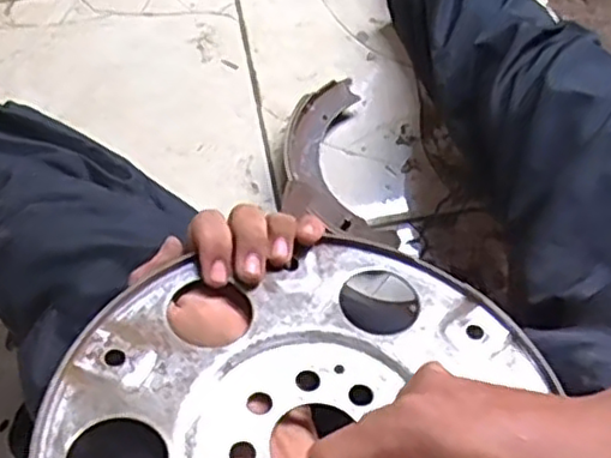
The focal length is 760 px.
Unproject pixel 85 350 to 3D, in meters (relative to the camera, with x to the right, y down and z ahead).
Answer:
(-0.115, 0.064, 0.406)

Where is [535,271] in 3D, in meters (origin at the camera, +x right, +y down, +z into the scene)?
(0.162, 0.030, 0.531)

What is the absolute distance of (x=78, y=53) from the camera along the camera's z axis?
94.4 cm

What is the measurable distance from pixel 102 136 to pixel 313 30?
291 mm

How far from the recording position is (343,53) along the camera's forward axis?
951 millimetres

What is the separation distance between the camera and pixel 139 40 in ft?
3.141

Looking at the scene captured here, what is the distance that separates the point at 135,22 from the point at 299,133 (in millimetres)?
271

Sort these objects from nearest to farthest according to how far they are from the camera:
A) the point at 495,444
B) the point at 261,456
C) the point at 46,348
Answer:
the point at 495,444
the point at 261,456
the point at 46,348

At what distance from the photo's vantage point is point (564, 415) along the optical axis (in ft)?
1.009

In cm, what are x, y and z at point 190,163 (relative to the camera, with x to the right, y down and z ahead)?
(-13.2, -7.5, 88.5)

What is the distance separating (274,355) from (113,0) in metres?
0.699

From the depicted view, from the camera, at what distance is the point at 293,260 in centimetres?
46.0

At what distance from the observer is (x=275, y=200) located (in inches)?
34.22

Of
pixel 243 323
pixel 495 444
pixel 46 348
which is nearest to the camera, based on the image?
pixel 495 444

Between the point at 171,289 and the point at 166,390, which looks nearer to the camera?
the point at 166,390

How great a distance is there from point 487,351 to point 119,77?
0.651 meters

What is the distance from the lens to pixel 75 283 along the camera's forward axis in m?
0.499

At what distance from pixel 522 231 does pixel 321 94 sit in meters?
0.399

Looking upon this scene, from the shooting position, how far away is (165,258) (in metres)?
0.447

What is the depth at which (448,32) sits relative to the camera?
2.677 ft

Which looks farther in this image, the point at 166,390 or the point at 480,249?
the point at 480,249

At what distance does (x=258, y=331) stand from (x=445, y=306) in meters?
0.114

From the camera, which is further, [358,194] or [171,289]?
[358,194]
